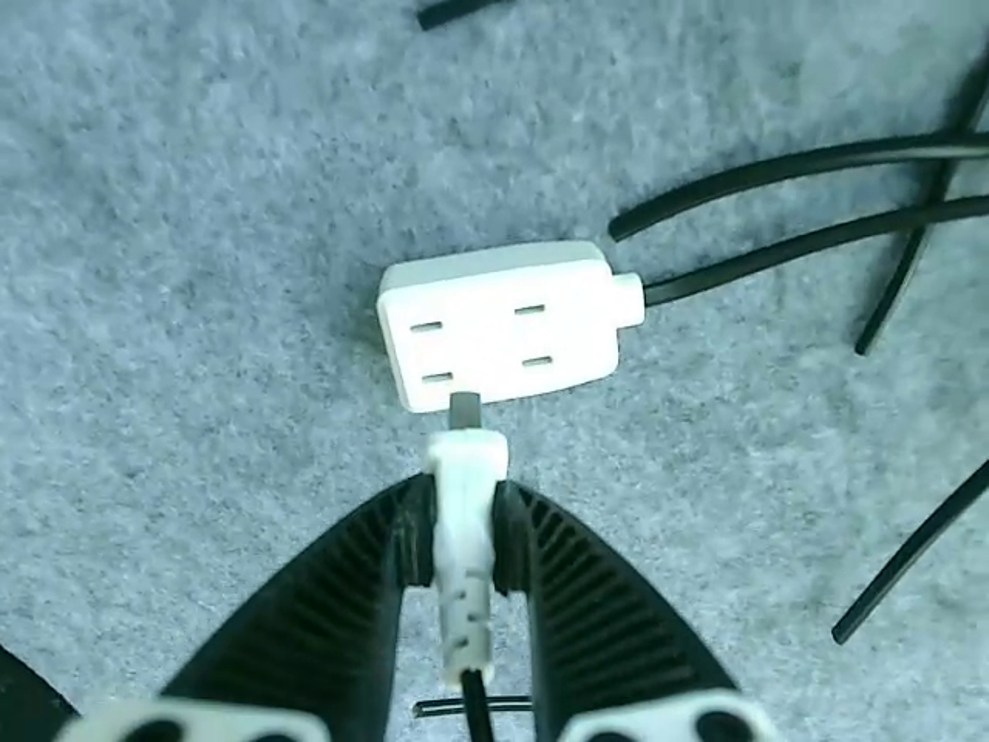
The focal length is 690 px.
Would the white outlet block @ (498, 325) turn out too wide for fingers spreading to 2 centimeters? True or false?

True

With respect to the image's vertical axis, is the white outlet block @ (498, 325) displaced down or up from the white two-prong plug?

Up

